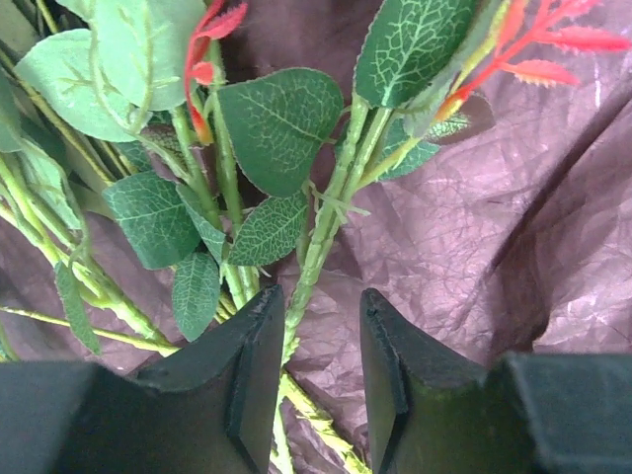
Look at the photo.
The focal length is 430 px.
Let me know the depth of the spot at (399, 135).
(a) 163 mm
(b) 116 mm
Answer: (b) 116 mm
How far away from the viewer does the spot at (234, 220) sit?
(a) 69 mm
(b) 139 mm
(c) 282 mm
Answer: (b) 139 mm
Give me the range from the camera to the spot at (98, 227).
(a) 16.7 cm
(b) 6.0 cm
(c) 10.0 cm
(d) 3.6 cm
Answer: (a) 16.7 cm
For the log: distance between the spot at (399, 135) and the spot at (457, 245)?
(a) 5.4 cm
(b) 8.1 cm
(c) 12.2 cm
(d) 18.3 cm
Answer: (a) 5.4 cm
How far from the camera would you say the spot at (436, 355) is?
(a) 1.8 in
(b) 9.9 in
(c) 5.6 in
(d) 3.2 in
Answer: (d) 3.2 in
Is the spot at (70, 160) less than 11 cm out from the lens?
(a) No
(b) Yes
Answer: (a) No
